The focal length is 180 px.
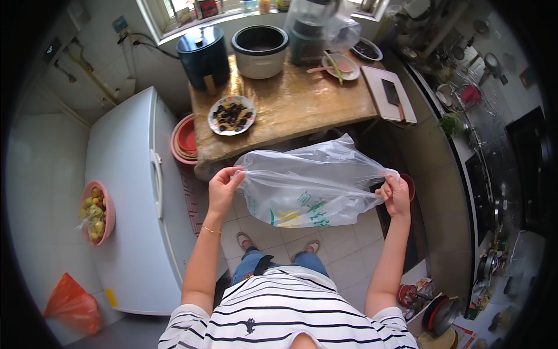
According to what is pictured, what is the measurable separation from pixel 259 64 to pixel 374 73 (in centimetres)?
71.1

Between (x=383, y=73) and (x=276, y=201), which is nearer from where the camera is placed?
(x=276, y=201)

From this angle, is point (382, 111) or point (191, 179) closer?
point (382, 111)

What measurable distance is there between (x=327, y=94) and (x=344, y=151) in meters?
0.554

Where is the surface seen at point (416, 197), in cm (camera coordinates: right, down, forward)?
(137.4, 16.8, 140.5)

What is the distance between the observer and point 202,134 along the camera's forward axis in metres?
0.700

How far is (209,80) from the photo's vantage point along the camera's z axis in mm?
634

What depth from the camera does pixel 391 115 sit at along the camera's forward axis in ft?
2.499

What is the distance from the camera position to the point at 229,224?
137.3cm

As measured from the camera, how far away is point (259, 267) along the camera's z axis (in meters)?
0.477

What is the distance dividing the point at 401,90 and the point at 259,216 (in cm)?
110.4

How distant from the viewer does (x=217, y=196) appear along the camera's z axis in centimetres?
40.2

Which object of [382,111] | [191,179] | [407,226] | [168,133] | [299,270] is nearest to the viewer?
[407,226]

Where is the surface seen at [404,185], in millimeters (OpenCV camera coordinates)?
(321, 13, 379)

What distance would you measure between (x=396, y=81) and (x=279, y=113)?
2.746 ft

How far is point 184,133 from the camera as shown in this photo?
0.939m

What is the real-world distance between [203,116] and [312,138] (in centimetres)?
62.8

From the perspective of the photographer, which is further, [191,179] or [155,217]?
[191,179]

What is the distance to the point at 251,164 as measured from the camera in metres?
0.457

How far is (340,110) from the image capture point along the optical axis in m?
0.770

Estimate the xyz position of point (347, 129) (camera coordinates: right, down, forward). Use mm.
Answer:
(541, -406, 1312)

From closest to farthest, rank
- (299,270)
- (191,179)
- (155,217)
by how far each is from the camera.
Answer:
1. (299,270)
2. (155,217)
3. (191,179)

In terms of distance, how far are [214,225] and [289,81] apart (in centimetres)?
76.2
